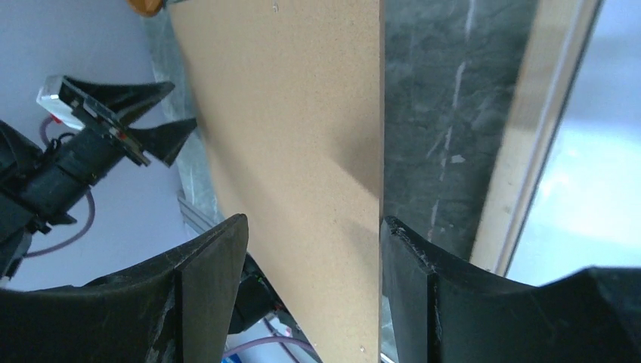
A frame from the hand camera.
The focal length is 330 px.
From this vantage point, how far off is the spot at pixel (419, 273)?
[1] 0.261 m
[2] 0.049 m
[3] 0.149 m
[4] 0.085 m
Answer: [4]
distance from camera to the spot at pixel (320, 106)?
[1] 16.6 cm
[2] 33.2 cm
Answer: [1]
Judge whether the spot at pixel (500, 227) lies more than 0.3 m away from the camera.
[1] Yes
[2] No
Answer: [2]
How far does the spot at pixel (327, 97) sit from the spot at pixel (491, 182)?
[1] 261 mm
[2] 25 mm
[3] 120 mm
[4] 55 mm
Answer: [3]
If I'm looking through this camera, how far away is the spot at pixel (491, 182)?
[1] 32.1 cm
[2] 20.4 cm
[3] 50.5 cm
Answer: [2]
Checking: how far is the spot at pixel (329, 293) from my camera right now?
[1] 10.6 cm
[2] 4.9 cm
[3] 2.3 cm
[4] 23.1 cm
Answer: [4]
